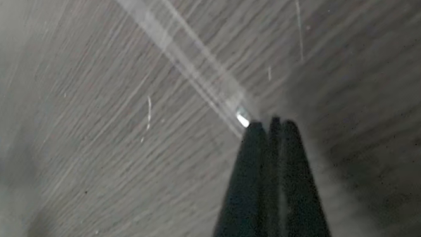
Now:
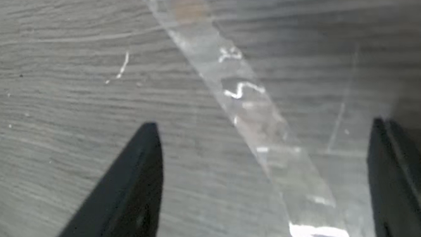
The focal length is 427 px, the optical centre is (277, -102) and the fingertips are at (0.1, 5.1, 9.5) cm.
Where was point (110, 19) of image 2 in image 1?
[131, 75]
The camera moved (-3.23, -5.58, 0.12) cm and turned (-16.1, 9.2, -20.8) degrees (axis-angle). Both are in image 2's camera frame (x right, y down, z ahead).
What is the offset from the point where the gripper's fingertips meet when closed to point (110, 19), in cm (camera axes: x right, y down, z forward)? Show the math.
Match in image 1: (131, 75)
Lens distortion: small
Corrected for the turn = (131, 75) rotated by (16.1, -9.2, 20.8) degrees = (27, -119)
Disparity in y = -119 − 19 = -138 px
Pixels from centre = -119 − (-102) = -17 px
Depth = (focal length × move down − pixels from centre × move ahead) ÷ disparity = (427 × (-5.58) − (-17) × 0.12) ÷ (-138) = (-2382.66 − (-2.04)) ÷ (-138) = -2380.62 ÷ (-138) = 17.3 cm
Right of the camera ≈ -6.7 cm
Down from the camera ≈ 4.6 cm
From the fingertips = (right, down, depth) − fingertips = (-6.7, 4.6, 17.3) − (0.1, 5.1, 9.5) = (-6.8, -0.5, 7.8) cm
Between the fingers? no
